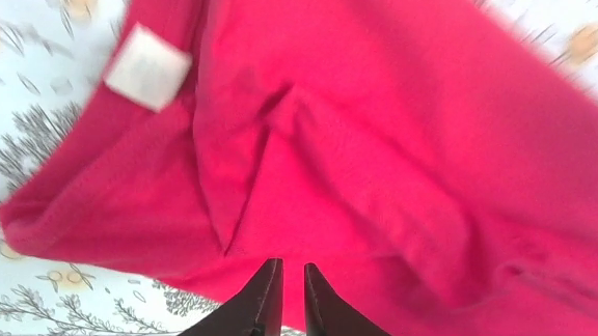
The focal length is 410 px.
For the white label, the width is 2.4 centimetres.
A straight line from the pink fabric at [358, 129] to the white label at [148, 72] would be 8.9 centimetres long.
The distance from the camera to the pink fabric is 17.9 centimetres.
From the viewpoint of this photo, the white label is 15.4 centimetres away.
